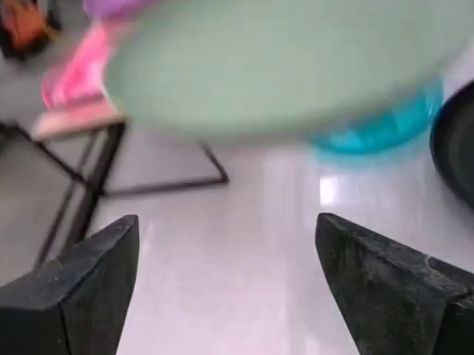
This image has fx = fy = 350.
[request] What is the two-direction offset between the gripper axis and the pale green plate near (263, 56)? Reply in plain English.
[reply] Shift 3.0 cm right and 5.1 cm up.
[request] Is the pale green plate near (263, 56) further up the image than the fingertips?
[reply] Yes.
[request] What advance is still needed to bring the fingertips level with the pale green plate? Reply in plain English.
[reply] Something like 12.2 cm.
